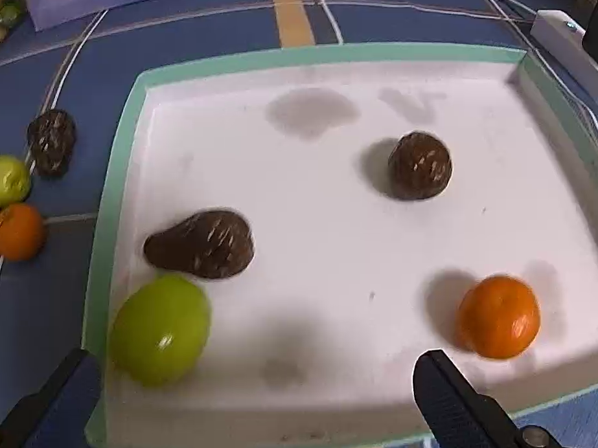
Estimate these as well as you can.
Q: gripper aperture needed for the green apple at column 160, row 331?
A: About 0.038 m.
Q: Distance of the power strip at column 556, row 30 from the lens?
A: About 0.253 m.
